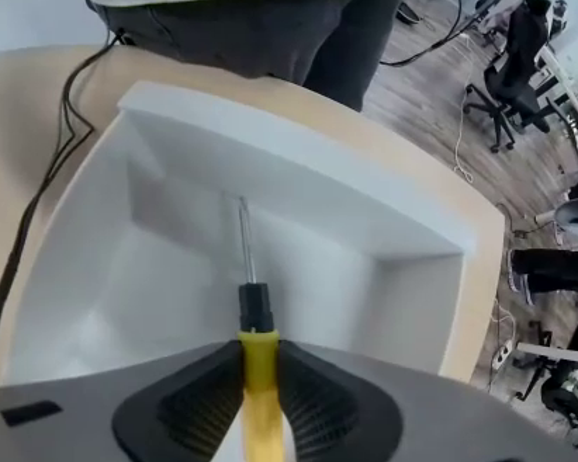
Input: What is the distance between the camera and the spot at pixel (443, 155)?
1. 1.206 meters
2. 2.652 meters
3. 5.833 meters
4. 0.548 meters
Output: 1.
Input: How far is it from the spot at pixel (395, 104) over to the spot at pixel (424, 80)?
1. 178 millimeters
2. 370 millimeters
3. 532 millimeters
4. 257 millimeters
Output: 3.
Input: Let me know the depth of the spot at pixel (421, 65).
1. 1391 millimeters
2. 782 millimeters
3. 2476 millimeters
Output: 1.
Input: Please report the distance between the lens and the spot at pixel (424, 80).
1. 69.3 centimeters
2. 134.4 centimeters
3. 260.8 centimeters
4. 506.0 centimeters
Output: 2.
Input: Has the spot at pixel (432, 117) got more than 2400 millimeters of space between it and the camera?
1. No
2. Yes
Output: 1.
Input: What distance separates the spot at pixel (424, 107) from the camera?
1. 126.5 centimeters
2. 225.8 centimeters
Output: 1.
